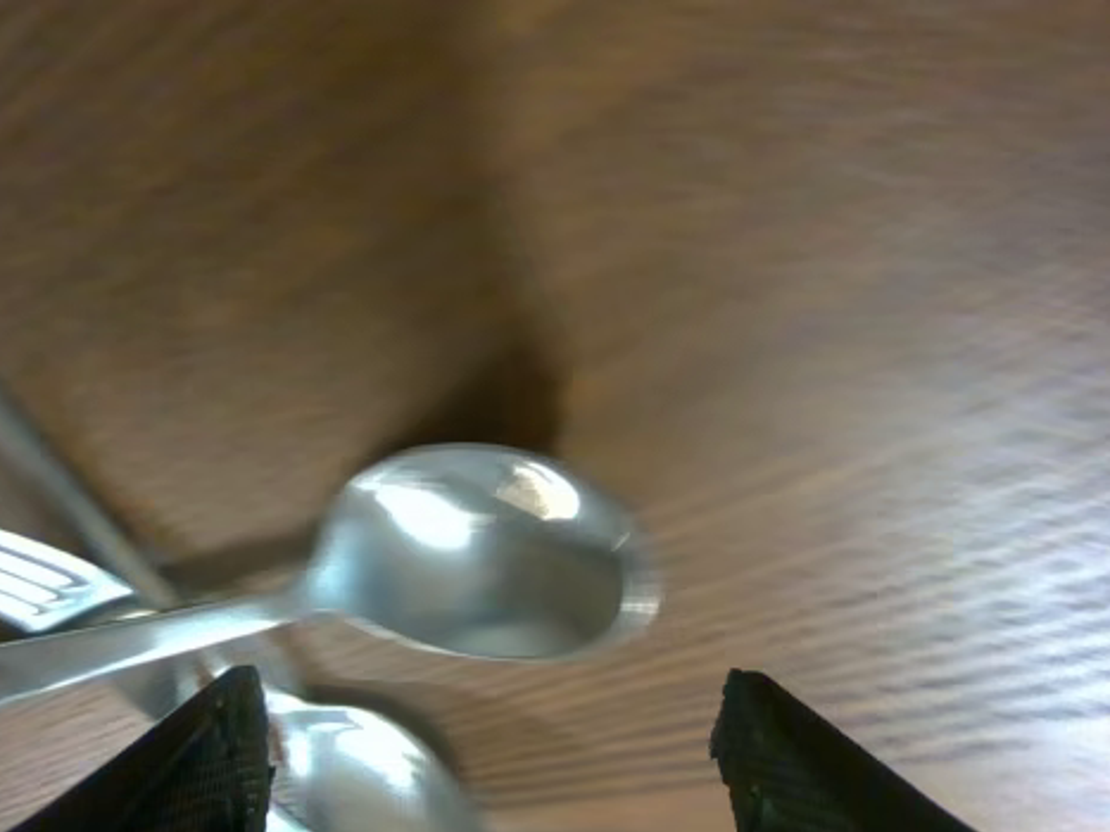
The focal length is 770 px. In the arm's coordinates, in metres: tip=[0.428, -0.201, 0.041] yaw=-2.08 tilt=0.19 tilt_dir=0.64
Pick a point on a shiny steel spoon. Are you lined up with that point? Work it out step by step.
Shiny steel spoon: pixel (478, 559)
Where the gripper would land: (530, 552)
Offset right in the image ≈ -0.009 m
Offset up in the image ≈ -0.003 m
Image right, in the arm's axes = (cos(yaw), sin(yaw)) = (cos(-2.08), sin(-2.08)) = (-0.487, -0.873)
Image up, in the arm's axes = (-sin(yaw), cos(yaw)) = (0.873, -0.487)
Move = offset right × image right + offset up × image up = -0.009 × (-0.487, -0.873) + (-0.003) × (0.873, -0.487) = (0.002, 0.009) m
New position = tip + move = (0.428, -0.201) + (0.002, 0.009) = (0.430, -0.192) m
Length of the move = √(0.002² + 0.009²) = 0.009 m
Lined up (within 0.02 m)? 0.009 < 0.02, so yes
